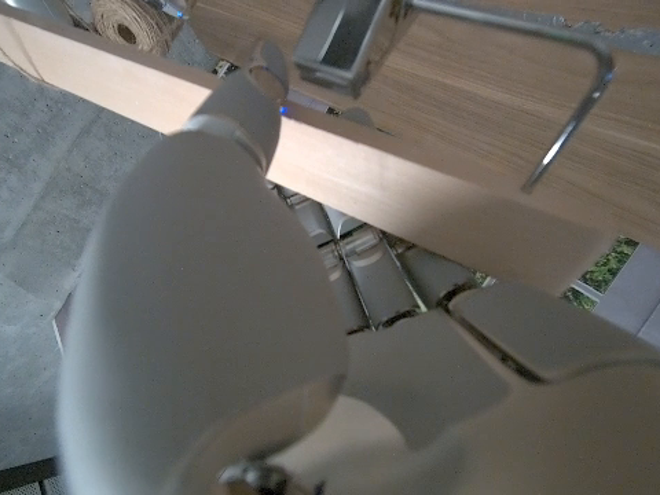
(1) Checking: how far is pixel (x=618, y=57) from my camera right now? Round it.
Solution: ~12 inches.
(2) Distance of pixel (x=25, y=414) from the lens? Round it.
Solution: ~38 inches.
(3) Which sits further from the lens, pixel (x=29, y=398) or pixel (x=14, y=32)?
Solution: Pixel (x=29, y=398).
